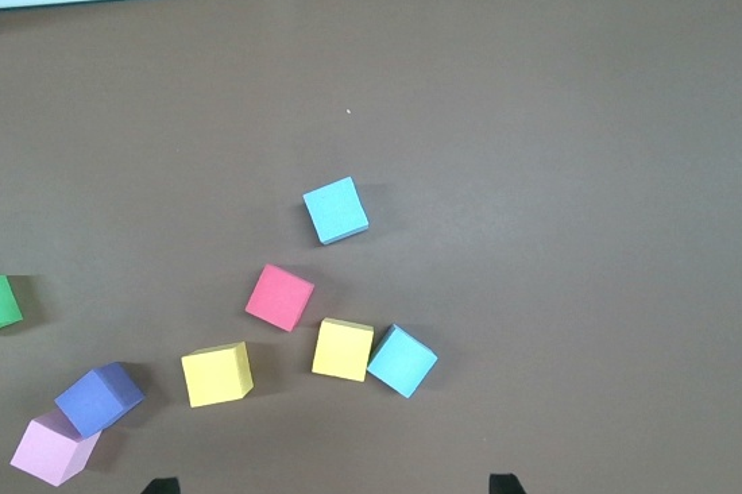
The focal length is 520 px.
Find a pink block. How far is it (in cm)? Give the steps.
Location: (53, 451)
Edges: (25, 432), (85, 461)
Span in the image = √((85 − 25)² + (461 − 432)²) = 67 px
Real span ≈ 7.7 cm
Distance from the camera = focal length × real span / span in the image = 520 × 7.7 / 67 = 59.8 cm
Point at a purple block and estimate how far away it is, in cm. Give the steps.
Location: (101, 397)
Edges: (82, 376), (117, 420)
Span in the image = √((117 − 82)² + (420 − 376)²) = 56 px
Real span ≈ 6.4 cm
Distance from the camera = focal length × real span / span in the image = 520 × 6.4 / 56 = 59.4 cm
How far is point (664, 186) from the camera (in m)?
0.652
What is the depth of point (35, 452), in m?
0.602
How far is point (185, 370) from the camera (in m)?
0.607
